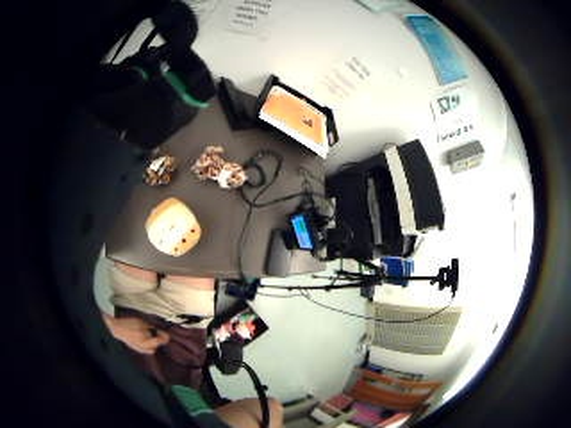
[request] For this image, determine the depth of the surface at x=179, y=266. Answer in cm. Format: JSON
[reply] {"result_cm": 25.3}
[request] What's the distance from my viewpoint to the surface at x=405, y=245? Answer in cm. Format: JSON
[reply] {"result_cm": 60.9}
[request] From the camera's point of view, is the surface at x=227, y=197 more than 20 centimetres away? Format: JSON
[reply] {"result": true}
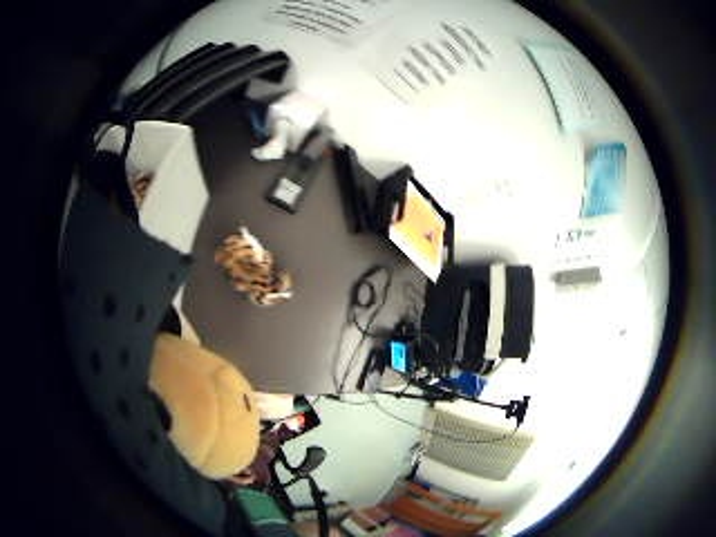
[request] For this image, determine the depth of the surface at x=356, y=204. Answer in cm. Format: JSON
[reply] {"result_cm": 49.1}
[request] What's the distance from my viewpoint to the surface at x=300, y=323? Answer in cm. Format: JSON
[reply] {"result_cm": 37.9}
[request] From the camera's point of view, is the surface at x=233, y=220 more than 10 centimetres away? Format: JSON
[reply] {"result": true}
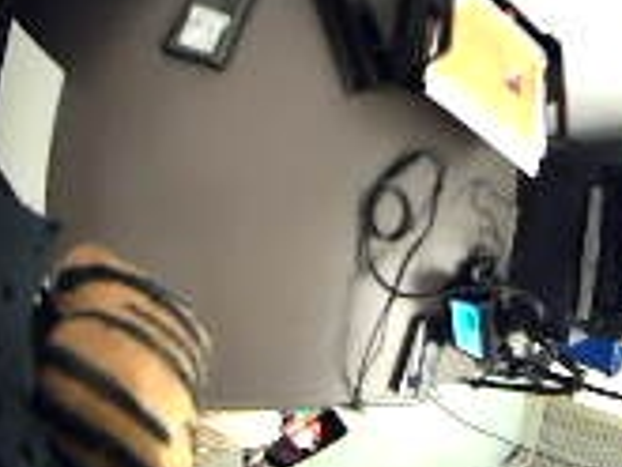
[request] For this image, determine the depth of the surface at x=179, y=224. Answer in cm. Format: JSON
[reply] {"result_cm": 33.3}
[request] What's the distance from my viewpoint to the surface at x=186, y=175? Answer in cm. Format: JSON
[reply] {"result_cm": 33.1}
[request] From the camera's point of view, is the surface at x=405, y=111 more than 71 centimetres away? Format: JSON
[reply] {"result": false}
